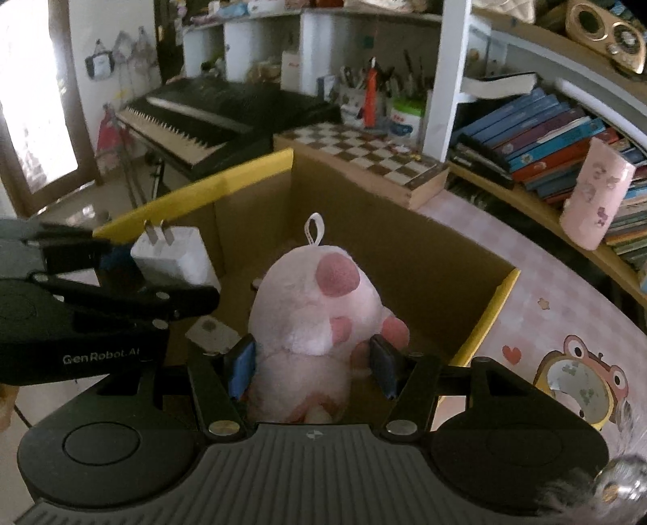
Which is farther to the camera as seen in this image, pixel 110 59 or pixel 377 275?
pixel 110 59

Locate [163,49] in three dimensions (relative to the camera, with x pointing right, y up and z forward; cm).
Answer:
(-111.4, 163.9, 161.0)

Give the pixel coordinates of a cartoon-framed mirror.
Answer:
(574, 383)

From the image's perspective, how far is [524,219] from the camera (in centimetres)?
44.3

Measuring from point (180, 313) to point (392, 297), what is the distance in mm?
192

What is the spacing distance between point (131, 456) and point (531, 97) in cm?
60.0

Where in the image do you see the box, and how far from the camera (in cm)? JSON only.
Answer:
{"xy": [404, 225], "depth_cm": 22.7}

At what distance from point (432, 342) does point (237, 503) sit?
9.98 inches

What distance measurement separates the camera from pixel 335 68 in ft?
2.33

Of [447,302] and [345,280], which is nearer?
[345,280]

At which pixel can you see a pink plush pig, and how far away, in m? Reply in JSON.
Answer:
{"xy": [319, 291], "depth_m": 0.122}

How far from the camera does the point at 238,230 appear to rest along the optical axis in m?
0.29

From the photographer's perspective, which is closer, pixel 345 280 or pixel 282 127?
pixel 345 280

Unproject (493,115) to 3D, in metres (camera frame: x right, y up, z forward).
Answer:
(0.324, 0.273, 0.418)

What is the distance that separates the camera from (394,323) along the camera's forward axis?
0.13 metres

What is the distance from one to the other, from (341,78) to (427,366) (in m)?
0.82

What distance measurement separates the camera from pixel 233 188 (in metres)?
0.26

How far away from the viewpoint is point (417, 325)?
26.4cm

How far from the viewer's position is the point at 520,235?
401mm

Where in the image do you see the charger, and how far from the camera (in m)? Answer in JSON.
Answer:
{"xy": [174, 258], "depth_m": 0.150}

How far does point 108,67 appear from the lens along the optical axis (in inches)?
57.64
